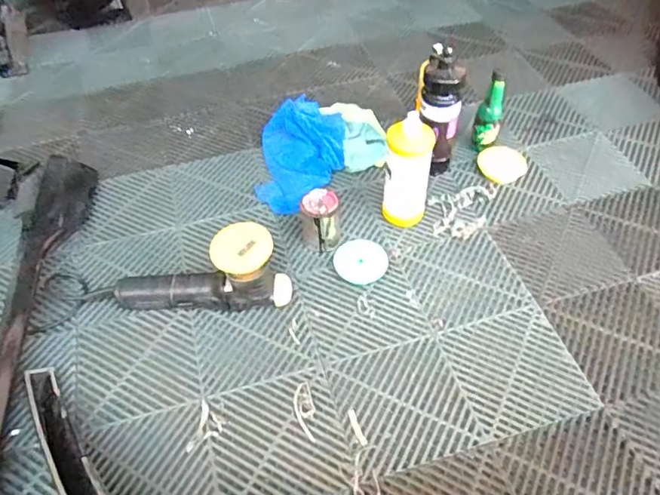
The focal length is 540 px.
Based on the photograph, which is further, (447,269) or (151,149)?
(151,149)

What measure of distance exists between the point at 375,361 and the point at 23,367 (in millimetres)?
572

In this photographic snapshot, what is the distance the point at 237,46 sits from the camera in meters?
1.535

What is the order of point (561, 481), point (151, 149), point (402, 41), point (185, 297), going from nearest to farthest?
point (561, 481)
point (185, 297)
point (151, 149)
point (402, 41)

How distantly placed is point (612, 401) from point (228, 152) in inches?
35.62

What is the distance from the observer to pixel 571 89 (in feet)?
4.370

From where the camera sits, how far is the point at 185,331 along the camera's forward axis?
93.2 cm

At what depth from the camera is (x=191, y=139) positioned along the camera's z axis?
127.8cm

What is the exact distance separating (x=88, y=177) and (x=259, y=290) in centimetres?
53.5

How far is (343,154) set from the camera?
3.776ft

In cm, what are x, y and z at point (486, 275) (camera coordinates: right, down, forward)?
(28.7, 5.2, 98.6)

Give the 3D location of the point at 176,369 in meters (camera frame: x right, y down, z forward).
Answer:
(-0.253, 0.201, 0.884)

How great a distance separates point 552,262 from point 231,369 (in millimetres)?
616

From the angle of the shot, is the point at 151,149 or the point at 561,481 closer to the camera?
the point at 561,481

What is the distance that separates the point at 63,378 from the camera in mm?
878

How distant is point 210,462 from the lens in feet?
2.572

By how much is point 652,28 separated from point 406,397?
127.0 centimetres

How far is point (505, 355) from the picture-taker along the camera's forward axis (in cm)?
88.5

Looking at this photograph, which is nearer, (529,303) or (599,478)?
(599,478)

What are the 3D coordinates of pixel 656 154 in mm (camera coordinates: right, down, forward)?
(714, -204, 1173)

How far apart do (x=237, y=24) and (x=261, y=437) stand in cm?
124.6

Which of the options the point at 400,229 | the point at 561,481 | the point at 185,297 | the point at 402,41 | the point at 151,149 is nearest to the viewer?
the point at 561,481

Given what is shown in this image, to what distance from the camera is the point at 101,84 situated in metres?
1.428
